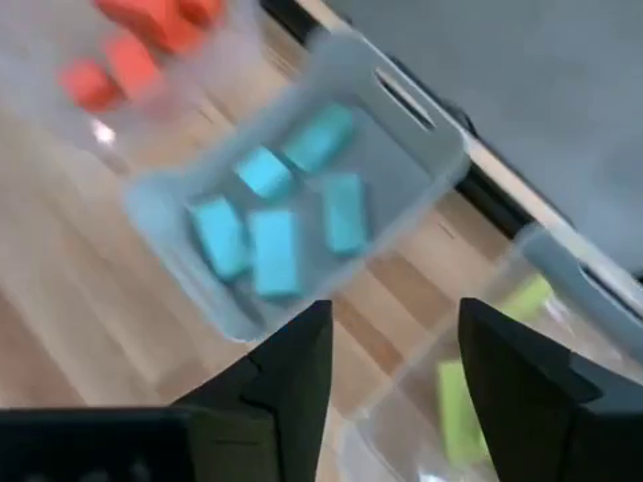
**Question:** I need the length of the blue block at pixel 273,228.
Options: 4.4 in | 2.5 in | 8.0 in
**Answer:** 2.5 in

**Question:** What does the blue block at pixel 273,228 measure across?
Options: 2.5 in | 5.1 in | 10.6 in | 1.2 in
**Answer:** 1.2 in

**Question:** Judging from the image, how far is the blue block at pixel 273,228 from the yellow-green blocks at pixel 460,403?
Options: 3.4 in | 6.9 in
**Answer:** 6.9 in

